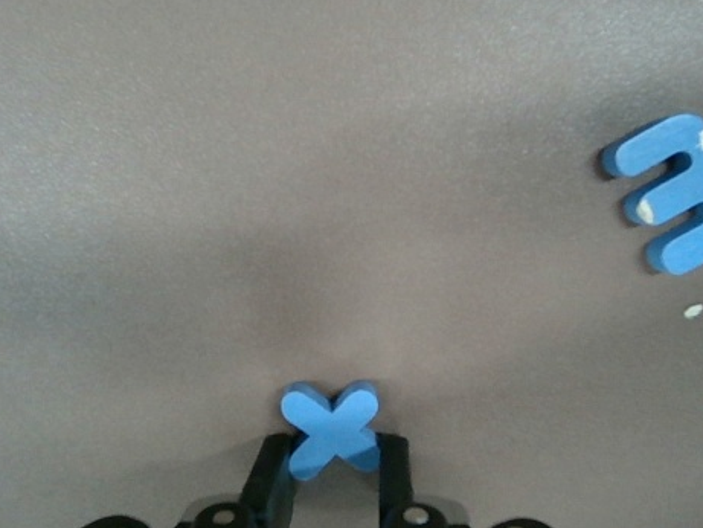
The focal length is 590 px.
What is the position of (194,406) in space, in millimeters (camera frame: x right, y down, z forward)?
(-41, 37, 155)

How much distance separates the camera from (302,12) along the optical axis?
0.462ft

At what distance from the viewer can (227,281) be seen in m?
0.150

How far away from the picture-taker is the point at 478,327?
0.500 ft

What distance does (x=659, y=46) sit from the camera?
0.465ft

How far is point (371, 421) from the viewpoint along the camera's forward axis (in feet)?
0.512

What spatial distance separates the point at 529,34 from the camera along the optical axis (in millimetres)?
141

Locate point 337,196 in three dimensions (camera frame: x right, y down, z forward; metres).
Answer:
(-0.003, -0.017, 0.147)

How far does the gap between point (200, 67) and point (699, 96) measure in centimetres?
12.3

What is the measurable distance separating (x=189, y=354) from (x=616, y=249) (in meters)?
0.113

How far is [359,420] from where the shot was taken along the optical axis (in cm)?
14.8

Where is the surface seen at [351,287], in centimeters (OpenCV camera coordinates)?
(0.0, 0.6, 15.1)

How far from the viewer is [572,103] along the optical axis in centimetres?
14.4

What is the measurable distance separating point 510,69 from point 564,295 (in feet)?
0.192

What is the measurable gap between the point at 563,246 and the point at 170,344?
0.104 m

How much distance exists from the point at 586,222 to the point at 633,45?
44 mm

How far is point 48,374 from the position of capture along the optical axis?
0.504 feet

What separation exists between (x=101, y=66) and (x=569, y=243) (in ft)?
0.402
